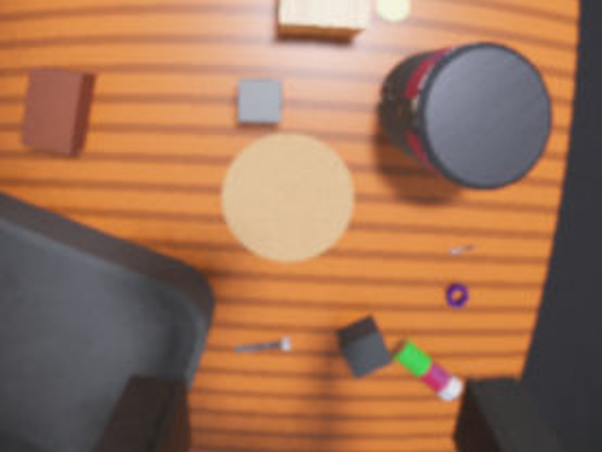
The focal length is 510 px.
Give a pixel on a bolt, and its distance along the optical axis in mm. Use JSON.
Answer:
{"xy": [266, 346], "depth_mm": 373}

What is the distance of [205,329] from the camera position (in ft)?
1.064

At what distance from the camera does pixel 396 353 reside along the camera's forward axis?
371 mm

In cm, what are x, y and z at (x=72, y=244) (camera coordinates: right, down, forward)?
(-14.9, 1.2, 31.1)

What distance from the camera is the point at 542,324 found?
1.211 metres

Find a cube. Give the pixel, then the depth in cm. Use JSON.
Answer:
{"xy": [259, 101], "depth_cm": 30.5}

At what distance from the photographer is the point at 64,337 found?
37.1 cm

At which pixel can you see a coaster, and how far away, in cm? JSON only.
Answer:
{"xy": [287, 196], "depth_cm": 34.5}

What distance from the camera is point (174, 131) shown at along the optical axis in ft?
1.097

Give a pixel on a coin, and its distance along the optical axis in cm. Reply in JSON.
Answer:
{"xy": [392, 5], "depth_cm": 31.4}

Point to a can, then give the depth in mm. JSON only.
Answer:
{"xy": [468, 114], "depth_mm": 229}

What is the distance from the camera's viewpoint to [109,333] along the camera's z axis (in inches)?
14.60

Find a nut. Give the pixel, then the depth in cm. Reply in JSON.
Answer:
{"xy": [459, 300], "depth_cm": 37.0}

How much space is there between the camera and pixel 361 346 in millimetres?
350

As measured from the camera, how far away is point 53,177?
0.339 metres
